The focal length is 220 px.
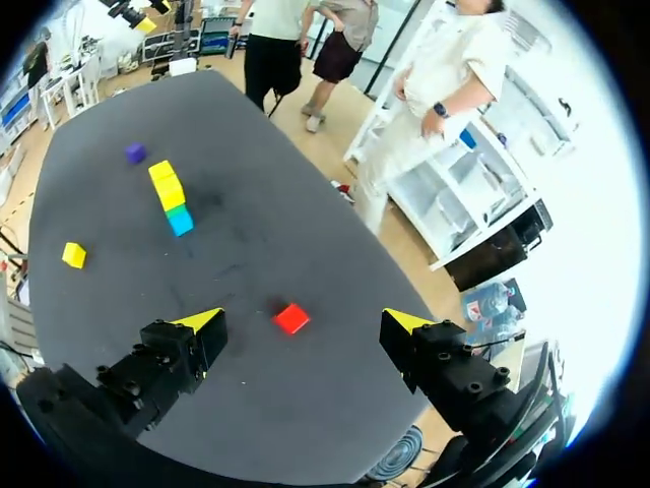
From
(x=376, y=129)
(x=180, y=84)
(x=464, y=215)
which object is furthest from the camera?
(x=376, y=129)

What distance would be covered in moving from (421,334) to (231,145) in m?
0.46

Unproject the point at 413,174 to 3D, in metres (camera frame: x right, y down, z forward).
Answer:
(0.891, -0.542, 1.656)

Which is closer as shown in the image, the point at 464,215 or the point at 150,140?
the point at 150,140

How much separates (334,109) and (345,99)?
502mm

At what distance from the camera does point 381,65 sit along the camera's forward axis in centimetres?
224.0

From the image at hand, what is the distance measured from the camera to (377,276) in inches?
14.22

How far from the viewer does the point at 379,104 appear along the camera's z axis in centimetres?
120.7

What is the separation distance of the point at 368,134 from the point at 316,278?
1.44 m

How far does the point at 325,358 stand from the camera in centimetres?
26.7

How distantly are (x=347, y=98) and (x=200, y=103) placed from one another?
2.66m

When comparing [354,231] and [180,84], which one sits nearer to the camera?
[354,231]

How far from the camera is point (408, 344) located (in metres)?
0.08

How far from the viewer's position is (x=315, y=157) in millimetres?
1612

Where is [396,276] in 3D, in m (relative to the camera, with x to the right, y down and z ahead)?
(0.160, 0.073, 0.375)

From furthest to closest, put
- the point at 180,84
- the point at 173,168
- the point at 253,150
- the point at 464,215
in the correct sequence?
1. the point at 464,215
2. the point at 180,84
3. the point at 253,150
4. the point at 173,168

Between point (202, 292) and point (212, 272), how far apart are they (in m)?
0.03

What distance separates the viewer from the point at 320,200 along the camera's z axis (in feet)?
1.31

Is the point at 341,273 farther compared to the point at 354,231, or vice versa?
the point at 354,231

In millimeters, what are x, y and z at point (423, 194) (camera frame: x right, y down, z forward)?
(914, -344, 1562)

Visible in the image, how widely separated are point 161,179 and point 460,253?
62.14 inches

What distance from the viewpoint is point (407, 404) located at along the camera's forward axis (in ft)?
0.84

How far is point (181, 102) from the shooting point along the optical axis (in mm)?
432
